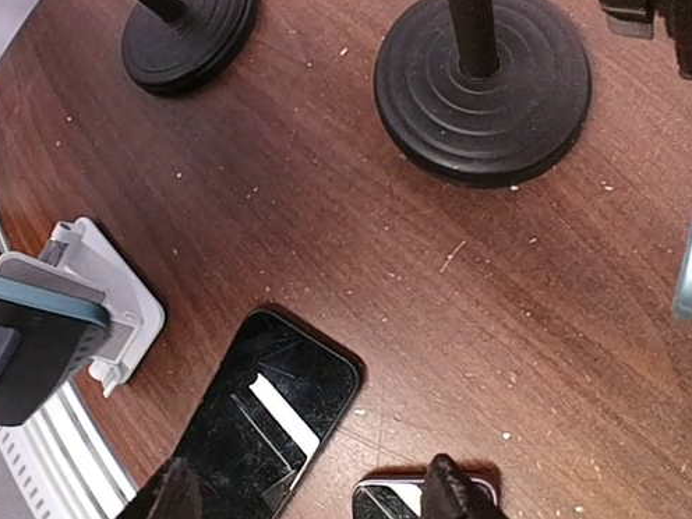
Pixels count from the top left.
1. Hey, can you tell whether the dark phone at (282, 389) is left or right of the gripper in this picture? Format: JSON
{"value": "left"}
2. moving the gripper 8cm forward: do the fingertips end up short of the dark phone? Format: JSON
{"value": true}
